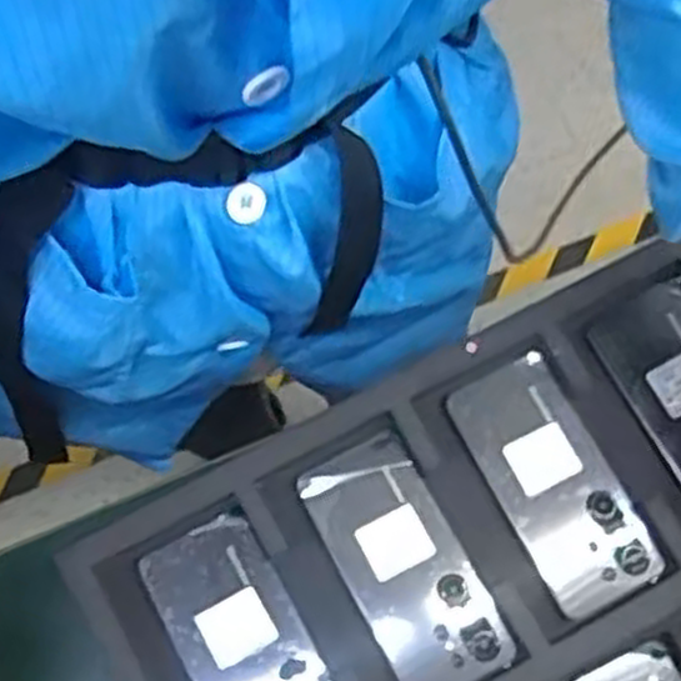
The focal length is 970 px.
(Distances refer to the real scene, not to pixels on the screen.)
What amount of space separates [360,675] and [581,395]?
0.239 meters

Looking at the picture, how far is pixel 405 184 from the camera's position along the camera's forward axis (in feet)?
1.874

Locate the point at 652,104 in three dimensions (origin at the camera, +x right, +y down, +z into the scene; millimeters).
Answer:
(166, -123, 542)

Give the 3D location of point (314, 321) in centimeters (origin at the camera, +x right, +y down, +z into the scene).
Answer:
(-1.6, -0.9, 59.1)

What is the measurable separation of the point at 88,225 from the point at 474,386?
281mm

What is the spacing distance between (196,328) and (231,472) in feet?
0.374

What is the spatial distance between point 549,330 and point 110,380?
0.293 metres

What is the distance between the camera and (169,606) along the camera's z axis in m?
0.596

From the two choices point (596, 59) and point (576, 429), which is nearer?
point (576, 429)

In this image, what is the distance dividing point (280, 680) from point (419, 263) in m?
0.300

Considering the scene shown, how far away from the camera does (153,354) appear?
0.589 metres

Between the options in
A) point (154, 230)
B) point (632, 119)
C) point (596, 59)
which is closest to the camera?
point (154, 230)

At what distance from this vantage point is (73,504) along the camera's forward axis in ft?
4.552

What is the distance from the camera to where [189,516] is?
0.613m

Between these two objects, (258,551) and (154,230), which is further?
(258,551)

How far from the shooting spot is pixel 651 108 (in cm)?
54.3

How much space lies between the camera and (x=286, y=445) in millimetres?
633

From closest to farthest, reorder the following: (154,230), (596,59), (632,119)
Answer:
(154,230)
(632,119)
(596,59)

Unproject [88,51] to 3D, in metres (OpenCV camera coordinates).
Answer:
(-0.076, -0.085, 0.303)

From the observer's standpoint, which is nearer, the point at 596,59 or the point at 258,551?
the point at 258,551

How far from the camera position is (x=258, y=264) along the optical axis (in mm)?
534

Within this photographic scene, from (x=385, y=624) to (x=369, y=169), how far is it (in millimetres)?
285

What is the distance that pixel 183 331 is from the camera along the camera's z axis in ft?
1.844
